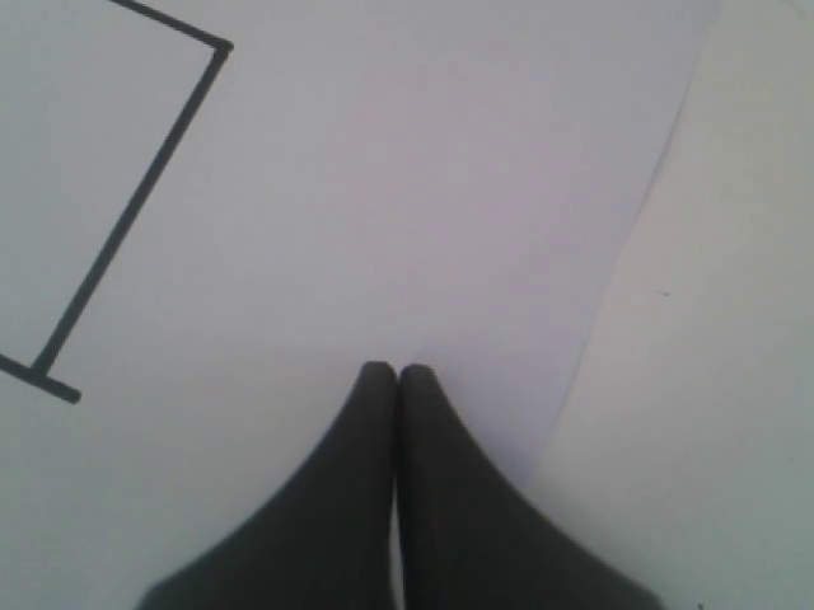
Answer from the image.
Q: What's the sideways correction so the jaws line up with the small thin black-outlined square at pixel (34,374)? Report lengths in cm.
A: left 7.5 centimeters
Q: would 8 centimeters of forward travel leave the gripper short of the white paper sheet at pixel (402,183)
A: nope
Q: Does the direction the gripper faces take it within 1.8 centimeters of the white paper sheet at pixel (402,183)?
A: nope
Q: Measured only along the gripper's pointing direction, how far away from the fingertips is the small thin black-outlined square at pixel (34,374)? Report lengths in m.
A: roughly 0.014 meters
